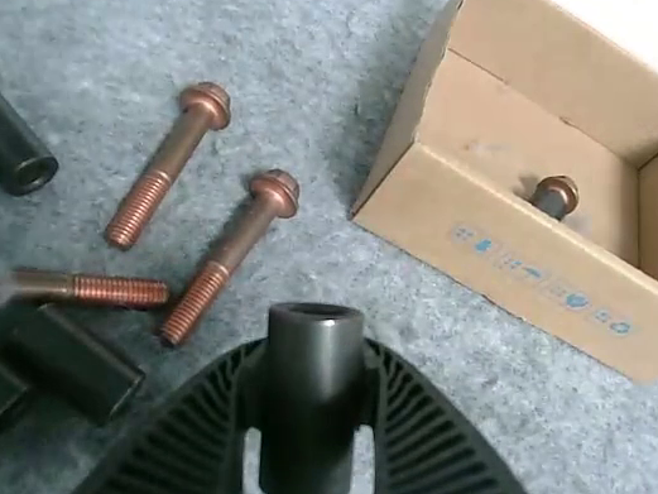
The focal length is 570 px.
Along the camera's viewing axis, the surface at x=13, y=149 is seventeen centimetres out.
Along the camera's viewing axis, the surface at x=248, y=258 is twenty centimetres out.
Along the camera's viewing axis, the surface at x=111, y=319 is seventeen centimetres out.
